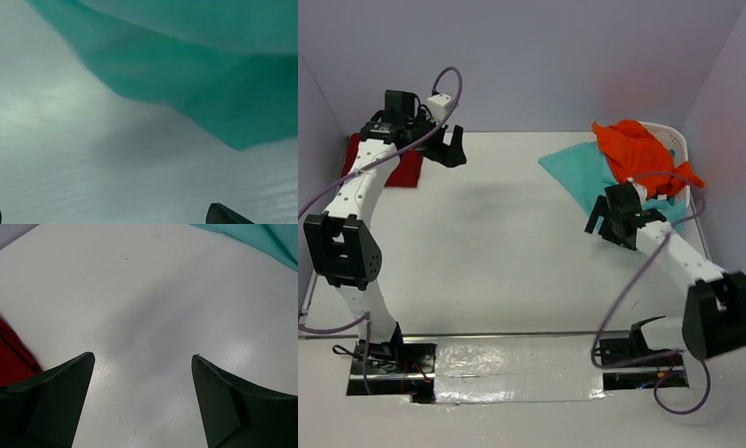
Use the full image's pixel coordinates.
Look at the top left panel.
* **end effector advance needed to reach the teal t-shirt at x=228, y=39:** 10.0 cm
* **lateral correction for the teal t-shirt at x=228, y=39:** Right
